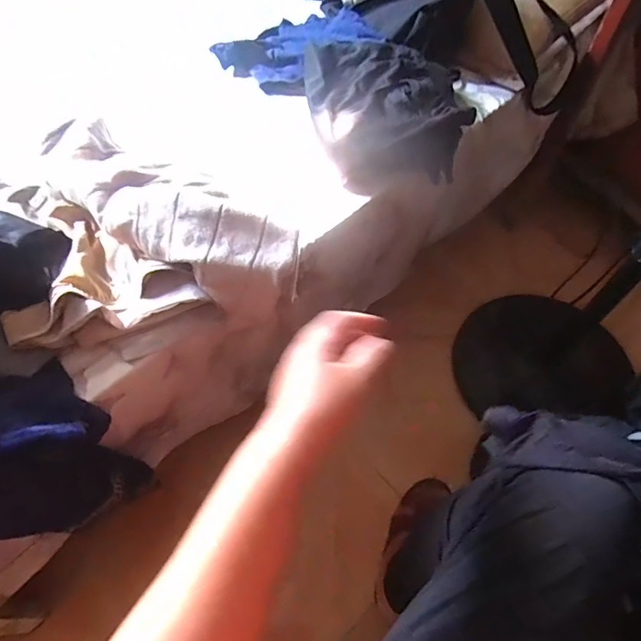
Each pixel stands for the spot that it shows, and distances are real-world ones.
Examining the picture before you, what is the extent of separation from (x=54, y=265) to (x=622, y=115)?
3.695ft

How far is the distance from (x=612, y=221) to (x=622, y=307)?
8.51 inches

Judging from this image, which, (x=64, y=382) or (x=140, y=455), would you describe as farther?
(x=140, y=455)

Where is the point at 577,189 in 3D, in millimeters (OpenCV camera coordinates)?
(636, -325, 1133)

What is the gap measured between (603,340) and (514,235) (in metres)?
0.347

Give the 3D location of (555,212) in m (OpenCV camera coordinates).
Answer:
(0.596, -0.273, 1.163)

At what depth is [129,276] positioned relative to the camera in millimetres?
568

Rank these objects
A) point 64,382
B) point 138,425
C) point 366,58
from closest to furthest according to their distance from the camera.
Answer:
point 64,382, point 138,425, point 366,58

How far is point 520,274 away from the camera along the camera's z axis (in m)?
1.249

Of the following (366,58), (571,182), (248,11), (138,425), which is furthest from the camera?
(571,182)

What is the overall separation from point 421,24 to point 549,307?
2.152 feet

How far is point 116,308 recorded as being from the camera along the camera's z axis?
553 mm

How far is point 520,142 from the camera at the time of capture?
2.918 feet

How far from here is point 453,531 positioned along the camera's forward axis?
22.42 inches

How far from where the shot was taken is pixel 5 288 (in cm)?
51.2

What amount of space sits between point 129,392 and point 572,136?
107.8 centimetres

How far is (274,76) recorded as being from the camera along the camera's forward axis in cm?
79.3

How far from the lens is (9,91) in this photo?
2.760 feet

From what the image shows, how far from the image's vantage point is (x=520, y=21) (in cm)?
74.2

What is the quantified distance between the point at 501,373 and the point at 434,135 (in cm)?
55.7

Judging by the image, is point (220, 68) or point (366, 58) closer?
point (366, 58)

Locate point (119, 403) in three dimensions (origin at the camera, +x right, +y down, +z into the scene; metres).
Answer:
(-0.249, 0.103, 0.570)

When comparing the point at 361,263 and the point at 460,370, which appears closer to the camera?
the point at 361,263
